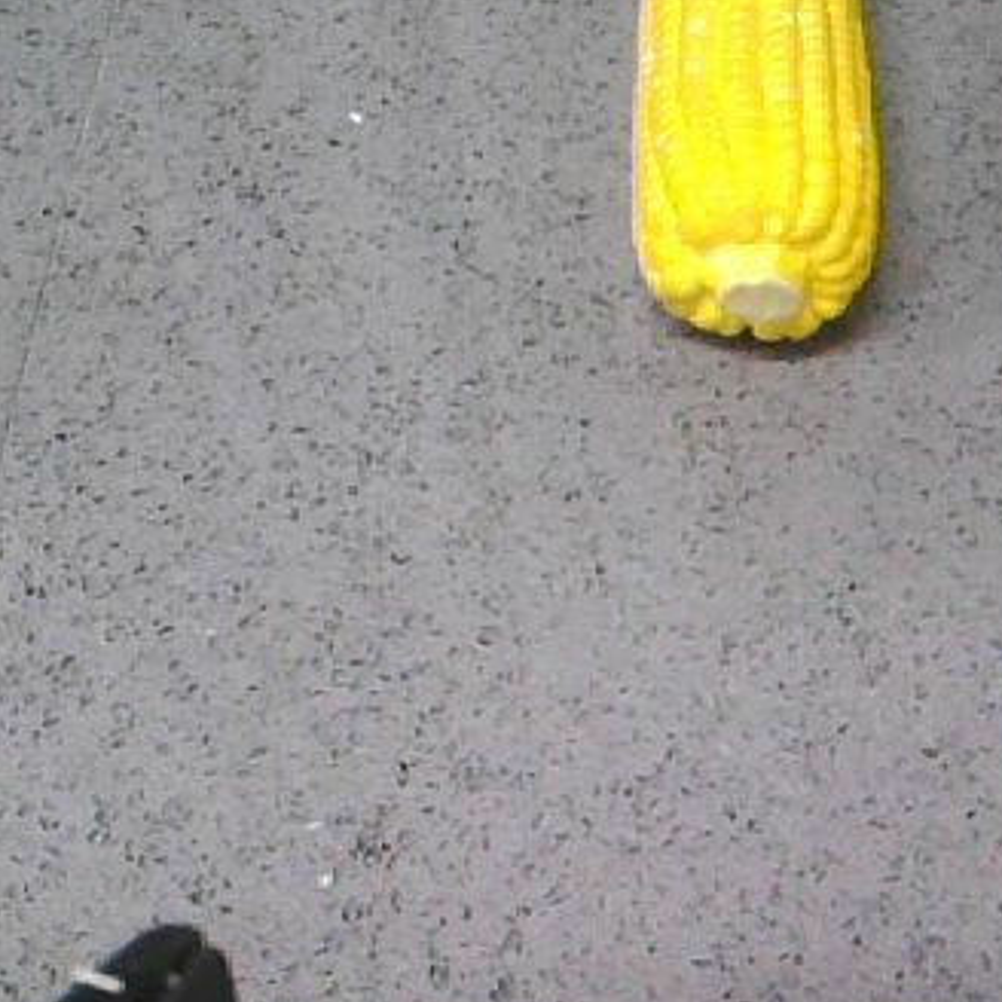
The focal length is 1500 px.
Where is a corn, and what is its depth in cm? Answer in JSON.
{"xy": [756, 90], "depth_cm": 30.5}
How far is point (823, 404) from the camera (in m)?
0.322
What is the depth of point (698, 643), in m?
0.293
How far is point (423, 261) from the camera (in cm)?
34.0
